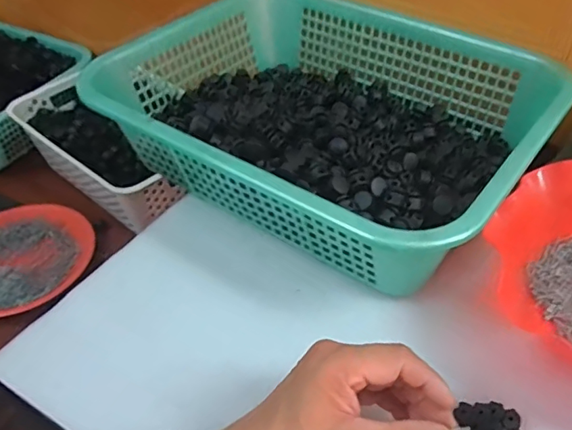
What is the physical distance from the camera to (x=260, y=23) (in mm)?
648

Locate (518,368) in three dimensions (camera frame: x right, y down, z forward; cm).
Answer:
(16.7, 11.0, 35.0)

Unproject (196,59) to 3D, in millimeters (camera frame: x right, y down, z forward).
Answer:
(-93, -166, 598)

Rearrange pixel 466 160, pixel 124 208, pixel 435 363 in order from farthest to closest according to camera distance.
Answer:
pixel 124 208
pixel 466 160
pixel 435 363

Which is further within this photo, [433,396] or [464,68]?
[464,68]

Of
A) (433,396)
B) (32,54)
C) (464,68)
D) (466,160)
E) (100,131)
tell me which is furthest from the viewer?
(32,54)

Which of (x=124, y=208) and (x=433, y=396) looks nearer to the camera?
(x=433, y=396)

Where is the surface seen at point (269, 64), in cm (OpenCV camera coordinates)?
(-1.7, -18.4, 67.4)

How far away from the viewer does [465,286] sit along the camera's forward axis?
1.273ft

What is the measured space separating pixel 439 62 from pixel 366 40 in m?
0.093

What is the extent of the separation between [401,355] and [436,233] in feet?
0.284

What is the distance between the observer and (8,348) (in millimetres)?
416

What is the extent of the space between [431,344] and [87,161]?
23.06 inches

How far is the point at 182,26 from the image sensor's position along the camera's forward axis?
1.896 ft

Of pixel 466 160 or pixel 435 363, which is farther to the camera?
pixel 466 160

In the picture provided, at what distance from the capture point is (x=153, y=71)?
564mm

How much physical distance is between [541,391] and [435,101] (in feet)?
1.093

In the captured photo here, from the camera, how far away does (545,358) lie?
0.345 meters

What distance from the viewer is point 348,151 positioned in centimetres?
43.5

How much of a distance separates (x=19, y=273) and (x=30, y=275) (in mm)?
15

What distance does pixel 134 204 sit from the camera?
0.735 m

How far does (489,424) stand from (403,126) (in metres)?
0.309

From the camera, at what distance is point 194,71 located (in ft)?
1.968
